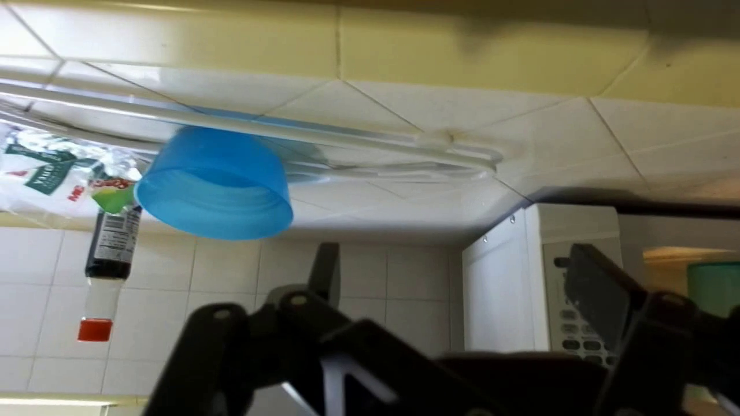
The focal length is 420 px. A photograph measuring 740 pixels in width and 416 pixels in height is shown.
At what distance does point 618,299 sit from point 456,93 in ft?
0.539

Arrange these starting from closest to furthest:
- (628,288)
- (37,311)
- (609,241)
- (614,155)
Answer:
(628,288) < (614,155) < (609,241) < (37,311)

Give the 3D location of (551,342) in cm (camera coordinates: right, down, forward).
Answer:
(16.7, 12.5, 39.8)

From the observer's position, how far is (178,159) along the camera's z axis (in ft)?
0.981

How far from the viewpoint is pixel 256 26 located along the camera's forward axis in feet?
0.683

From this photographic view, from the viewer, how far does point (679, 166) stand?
13.86 inches

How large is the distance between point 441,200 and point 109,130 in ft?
1.026

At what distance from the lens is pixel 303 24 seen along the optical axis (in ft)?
0.682

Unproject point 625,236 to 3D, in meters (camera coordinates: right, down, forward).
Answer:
(0.256, 0.027, 0.431)

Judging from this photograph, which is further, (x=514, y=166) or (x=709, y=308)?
(x=709, y=308)

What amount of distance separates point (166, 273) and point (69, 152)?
0.388m

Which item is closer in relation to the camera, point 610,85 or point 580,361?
point 580,361

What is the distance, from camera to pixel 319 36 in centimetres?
21.3

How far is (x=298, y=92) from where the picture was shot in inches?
10.33

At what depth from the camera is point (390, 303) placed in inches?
28.29

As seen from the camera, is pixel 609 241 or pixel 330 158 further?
pixel 609 241

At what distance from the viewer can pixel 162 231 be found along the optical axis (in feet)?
2.215

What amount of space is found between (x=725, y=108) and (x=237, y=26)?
291 mm

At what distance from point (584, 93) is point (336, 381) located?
0.232 m

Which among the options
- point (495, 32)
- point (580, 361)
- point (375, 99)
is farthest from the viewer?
point (375, 99)

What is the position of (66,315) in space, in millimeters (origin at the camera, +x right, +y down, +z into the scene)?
(-485, 168, 671)

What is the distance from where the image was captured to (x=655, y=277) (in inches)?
17.28

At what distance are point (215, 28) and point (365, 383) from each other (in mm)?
191
